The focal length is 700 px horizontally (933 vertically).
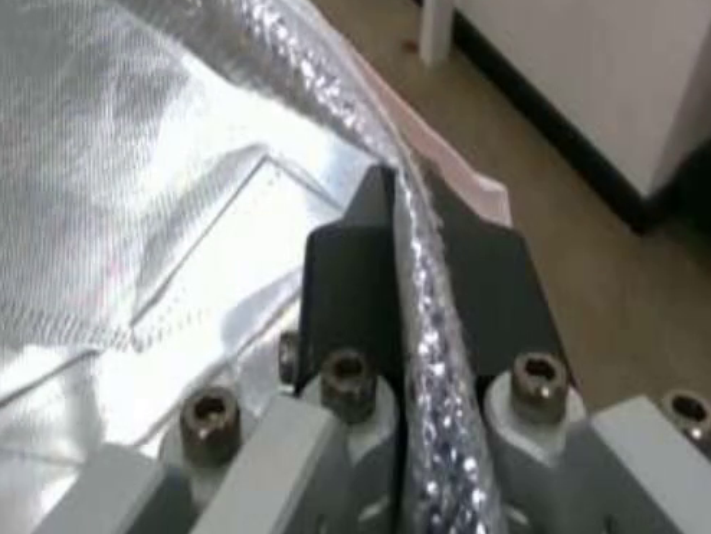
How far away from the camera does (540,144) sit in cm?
119.5

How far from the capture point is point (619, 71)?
104.3 cm

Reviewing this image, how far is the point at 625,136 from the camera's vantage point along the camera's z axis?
1077 millimetres

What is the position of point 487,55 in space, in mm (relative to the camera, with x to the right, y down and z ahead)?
(240, -292, 1264)

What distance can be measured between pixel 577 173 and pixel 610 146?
0.251ft

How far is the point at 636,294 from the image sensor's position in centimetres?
104.6

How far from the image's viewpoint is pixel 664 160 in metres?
1.044

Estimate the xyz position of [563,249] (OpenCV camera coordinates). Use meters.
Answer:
(0.318, -0.021, 1.081)

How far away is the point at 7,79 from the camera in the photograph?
0.563 ft

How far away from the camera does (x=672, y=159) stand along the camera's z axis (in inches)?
41.96

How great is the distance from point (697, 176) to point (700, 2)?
24.9 centimetres

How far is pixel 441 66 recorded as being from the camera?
4.237 ft

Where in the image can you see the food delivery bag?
[82, 95]

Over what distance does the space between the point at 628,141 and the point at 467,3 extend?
366 millimetres
